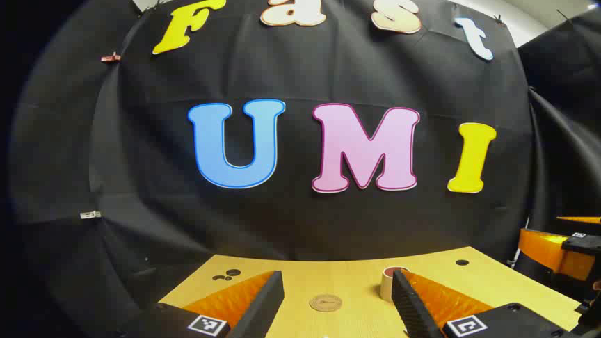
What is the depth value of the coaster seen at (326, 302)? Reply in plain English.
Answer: The coaster seen at (326, 302) is at a depth of 50.3 cm.
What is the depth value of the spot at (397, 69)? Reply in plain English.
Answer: The spot at (397, 69) is at a depth of 65.9 cm.
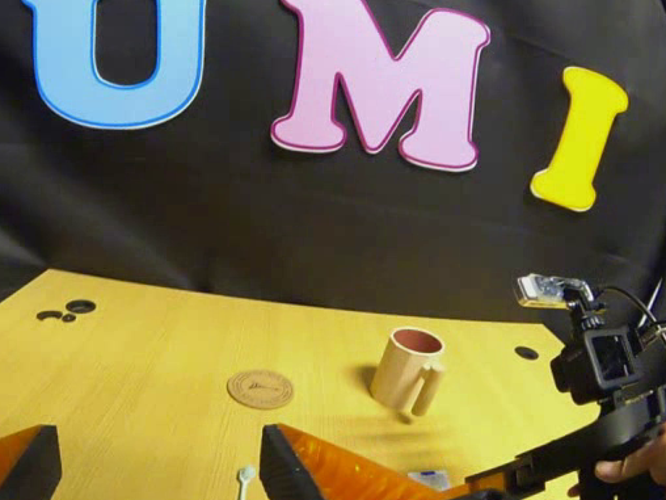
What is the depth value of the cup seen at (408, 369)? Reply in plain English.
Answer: The cup seen at (408, 369) is at a depth of 52.5 cm.
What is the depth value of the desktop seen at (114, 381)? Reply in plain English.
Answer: The desktop seen at (114, 381) is at a depth of 44.4 cm.
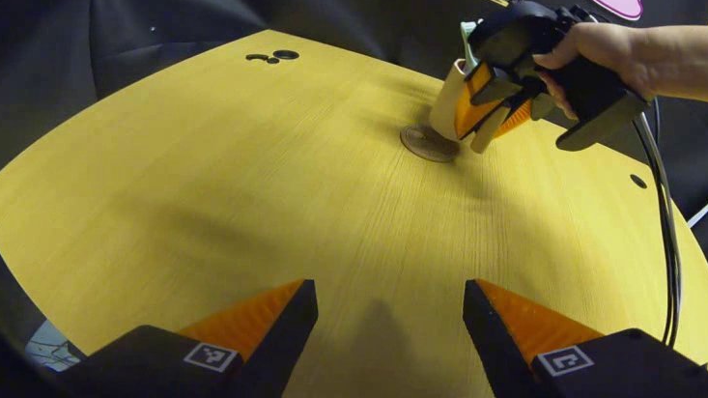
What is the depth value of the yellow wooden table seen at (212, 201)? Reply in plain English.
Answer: The yellow wooden table seen at (212, 201) is at a depth of 26.4 cm.
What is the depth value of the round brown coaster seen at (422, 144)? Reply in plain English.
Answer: The round brown coaster seen at (422, 144) is at a depth of 41.1 cm.
